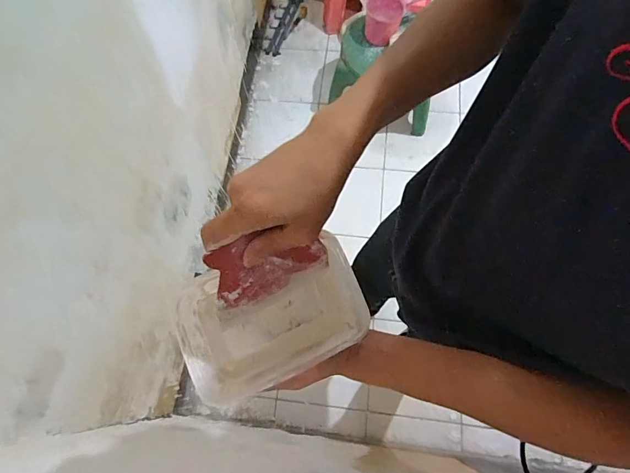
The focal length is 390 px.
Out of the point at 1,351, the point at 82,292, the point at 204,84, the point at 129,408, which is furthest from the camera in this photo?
the point at 204,84

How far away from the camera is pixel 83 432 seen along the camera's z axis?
2.529 feet

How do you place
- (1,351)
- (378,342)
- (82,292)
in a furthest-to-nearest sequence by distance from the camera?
(82,292)
(1,351)
(378,342)

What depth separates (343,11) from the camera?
1.804 m

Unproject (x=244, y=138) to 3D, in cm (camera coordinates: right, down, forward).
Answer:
(-31.0, -43.1, 172.5)

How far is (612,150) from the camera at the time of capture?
1.036ft

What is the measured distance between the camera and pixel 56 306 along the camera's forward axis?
69.9 cm

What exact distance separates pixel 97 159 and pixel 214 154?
0.743 metres

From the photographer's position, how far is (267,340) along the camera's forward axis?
0.408 metres

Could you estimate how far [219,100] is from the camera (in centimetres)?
150.1

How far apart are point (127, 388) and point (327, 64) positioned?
1.542 meters

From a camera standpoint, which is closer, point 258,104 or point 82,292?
point 82,292

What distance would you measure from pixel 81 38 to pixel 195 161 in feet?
1.979

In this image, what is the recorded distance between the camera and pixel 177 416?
1193mm

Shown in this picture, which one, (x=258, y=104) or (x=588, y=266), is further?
(x=258, y=104)

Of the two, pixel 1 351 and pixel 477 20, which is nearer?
pixel 477 20

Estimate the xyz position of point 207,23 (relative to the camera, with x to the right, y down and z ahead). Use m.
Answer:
(-0.391, -0.778, 1.437)

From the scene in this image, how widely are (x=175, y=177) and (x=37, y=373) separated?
612 millimetres

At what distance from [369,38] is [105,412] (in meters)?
1.442

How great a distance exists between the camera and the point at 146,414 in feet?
3.489

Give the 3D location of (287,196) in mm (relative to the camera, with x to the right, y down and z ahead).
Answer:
(-20, -29, 287)

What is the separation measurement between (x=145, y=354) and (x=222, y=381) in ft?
2.451

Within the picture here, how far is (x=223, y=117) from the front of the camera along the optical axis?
152.5 cm
